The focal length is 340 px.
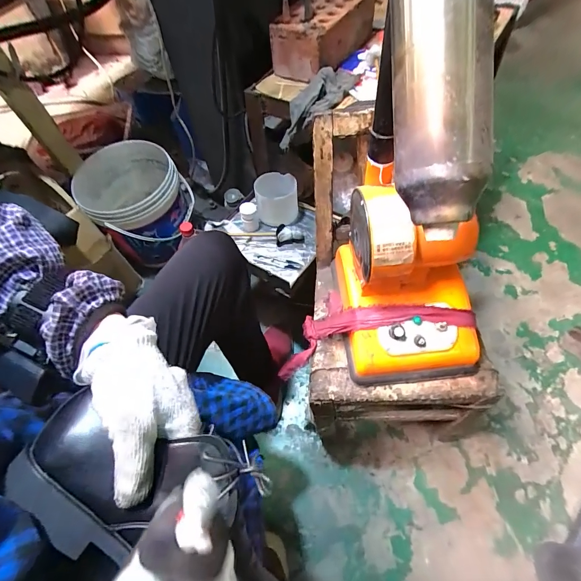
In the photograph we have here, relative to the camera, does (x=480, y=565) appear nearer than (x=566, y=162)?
Yes

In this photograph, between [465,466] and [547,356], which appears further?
[547,356]

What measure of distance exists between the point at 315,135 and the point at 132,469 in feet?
1.50

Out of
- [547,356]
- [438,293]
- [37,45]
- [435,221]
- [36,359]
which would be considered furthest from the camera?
[37,45]

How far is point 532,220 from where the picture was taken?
102.0cm

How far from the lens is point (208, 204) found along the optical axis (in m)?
1.11

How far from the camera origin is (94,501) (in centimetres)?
24.5

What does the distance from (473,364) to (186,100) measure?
0.82 metres

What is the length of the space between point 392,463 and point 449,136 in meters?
0.70

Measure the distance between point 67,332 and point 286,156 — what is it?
887 millimetres

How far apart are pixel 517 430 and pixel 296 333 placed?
0.60 m

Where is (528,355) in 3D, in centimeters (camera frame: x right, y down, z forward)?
(57.2, 15.6, 82.2)

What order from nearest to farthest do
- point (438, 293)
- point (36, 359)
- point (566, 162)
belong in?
point (36, 359)
point (438, 293)
point (566, 162)

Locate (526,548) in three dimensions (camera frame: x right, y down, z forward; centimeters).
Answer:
(44.3, 48.5, 64.3)

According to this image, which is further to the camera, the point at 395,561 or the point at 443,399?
the point at 395,561

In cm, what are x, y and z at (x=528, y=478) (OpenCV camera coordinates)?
(48.3, 38.3, 69.5)

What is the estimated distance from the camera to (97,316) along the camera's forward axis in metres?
0.27

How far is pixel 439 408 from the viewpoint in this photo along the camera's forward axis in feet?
1.99

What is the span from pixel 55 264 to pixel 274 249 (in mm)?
453

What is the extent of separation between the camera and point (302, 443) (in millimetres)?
750

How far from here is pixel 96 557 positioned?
9.20 inches

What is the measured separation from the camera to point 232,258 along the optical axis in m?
0.53

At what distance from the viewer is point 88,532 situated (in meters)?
0.24
